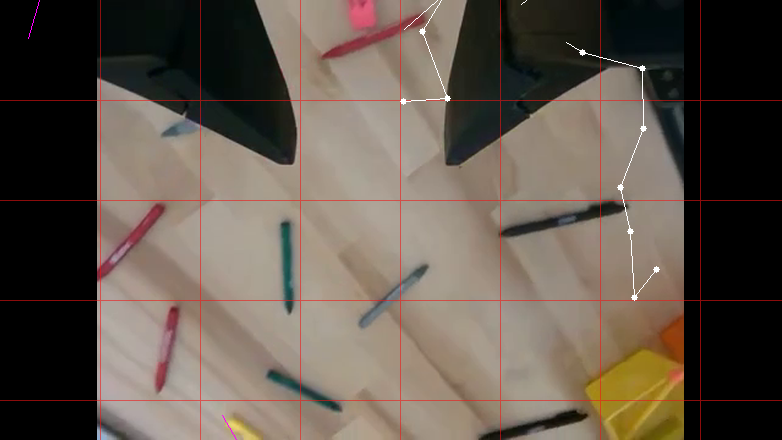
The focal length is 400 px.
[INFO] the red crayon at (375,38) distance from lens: 31.7 cm.
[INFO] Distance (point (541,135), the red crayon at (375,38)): 17.7 cm.
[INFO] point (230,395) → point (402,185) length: 26.5 cm.
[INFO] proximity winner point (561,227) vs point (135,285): Point (135,285).
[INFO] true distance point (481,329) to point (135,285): 33.2 cm.
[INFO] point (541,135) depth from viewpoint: 37.1 cm.
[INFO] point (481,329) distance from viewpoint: 42.3 cm.
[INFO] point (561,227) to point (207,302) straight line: 35.0 cm.
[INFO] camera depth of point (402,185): 36.1 cm.
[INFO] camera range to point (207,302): 36.0 cm.
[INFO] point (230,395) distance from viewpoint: 39.1 cm.
